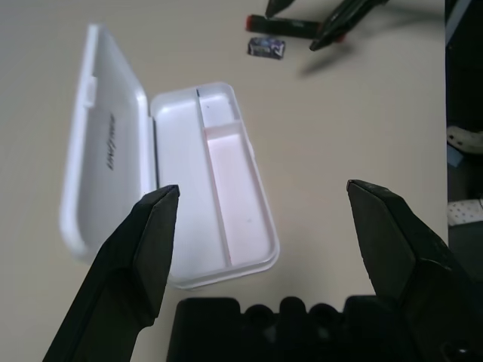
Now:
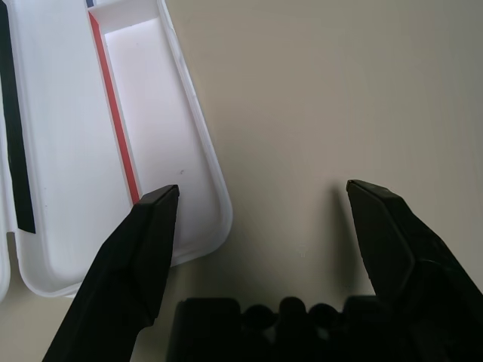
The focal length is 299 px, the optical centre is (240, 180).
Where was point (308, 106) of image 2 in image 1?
[327, 189]
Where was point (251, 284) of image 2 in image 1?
[289, 290]
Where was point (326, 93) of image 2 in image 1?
[338, 182]
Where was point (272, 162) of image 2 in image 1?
[304, 220]
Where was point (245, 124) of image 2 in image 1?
[289, 197]
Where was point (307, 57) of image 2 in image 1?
[327, 161]
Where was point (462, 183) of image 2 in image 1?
hidden
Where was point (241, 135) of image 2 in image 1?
[286, 203]
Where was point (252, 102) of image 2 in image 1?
[293, 184]
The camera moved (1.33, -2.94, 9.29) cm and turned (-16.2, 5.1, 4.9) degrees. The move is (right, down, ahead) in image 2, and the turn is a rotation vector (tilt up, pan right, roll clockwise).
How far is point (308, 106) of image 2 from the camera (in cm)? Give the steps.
Match in image 1: (327, 189)
Lens distortion: small
Corrected for the turn = (327, 189) rotated by (16.2, -5.1, -4.9) degrees = (298, 97)
Disparity in x = 298 - 308 = -10 px
Pixels from centre = 298 - 240 = 58 px
Depth = (focal length * move right - pixels from centre * move ahead) / disparity = (299 * 1.33 - 58 * 9.29) / (-10) = (397.67 - 538.82) / (-10) = -141.15 / (-10) = 14.1 cm
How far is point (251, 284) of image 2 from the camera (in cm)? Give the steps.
Match in image 1: (289, 290)
Lens distortion: small
Corrected for the turn = (289, 290) rotated by (16.2, -5.1, -4.9) degrees = (265, 197)
Disparity in y = 197 - 284 = -87 px
Pixels from centre = 197 - 180 = 17 px
Depth = (focal length * move down - pixels from centre * move ahead) / disparity = (299 * (-2.94) - 17 * 9.29) / (-87) = (-879.06 - 157.93) / (-87) = -1036.99 / (-87) = 11.9 cm
